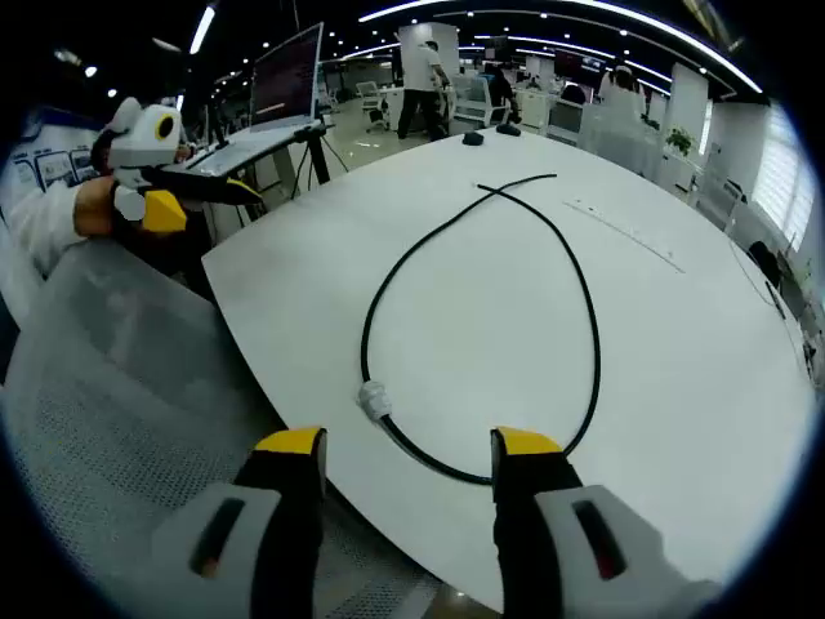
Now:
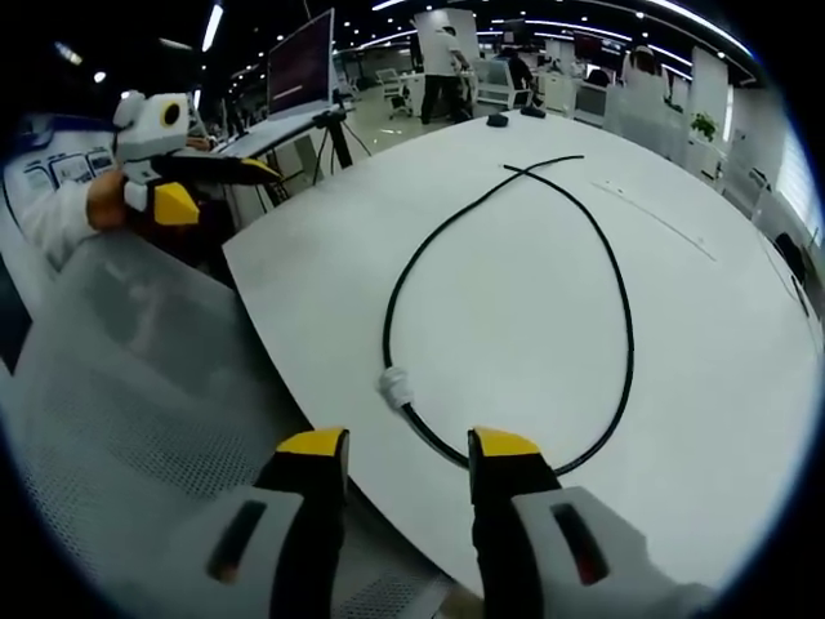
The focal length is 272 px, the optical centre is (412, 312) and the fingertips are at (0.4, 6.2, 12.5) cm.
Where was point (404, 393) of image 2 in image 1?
[383, 405]
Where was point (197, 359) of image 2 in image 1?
[176, 369]
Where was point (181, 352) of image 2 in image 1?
[162, 364]
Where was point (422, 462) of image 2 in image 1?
[403, 470]
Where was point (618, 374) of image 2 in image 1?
[584, 386]
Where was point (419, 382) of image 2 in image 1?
[397, 395]
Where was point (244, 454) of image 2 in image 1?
[224, 464]
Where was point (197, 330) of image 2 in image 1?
[178, 342]
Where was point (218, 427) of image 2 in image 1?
[200, 437]
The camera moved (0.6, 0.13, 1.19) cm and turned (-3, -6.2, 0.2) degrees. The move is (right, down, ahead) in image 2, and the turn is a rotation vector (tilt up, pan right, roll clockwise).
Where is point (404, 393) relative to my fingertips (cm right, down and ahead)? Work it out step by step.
Match in image 1: (383, 405)
Lens distortion: small
With the camera's turn undone = (383, 405) rotated by (3, 6.2, -0.2) degrees = (413, 389)
Disparity in x = 413 - 404 = 9 px, too small to triangulate
Depth by eye ≈ 21.0 cm
Right of the camera ≈ -0.7 cm
Down from the camera ≈ 6.5 cm
From the fingertips = (right, down, depth) - fingertips = (-0.7, 6.5, 21.0) - (0.4, 6.2, 12.5) = (-1.1, 0.3, 8.5) cm
Between the fingers? no
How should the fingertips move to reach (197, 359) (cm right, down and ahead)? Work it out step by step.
Match in image 1: (176, 369)
Lens distortion: too large to triangulate
Depth by eye ≈ 20.3 cm
Right of the camera ≈ -21.1 cm
Down from the camera ≈ 4.6 cm
From the fingertips = (right, down, depth) - fingertips = (-21.1, 4.6, 20.3) - (0.4, 6.2, 12.5) = (-21.5, -1.6, 7.8) cm
Between the fingers? no
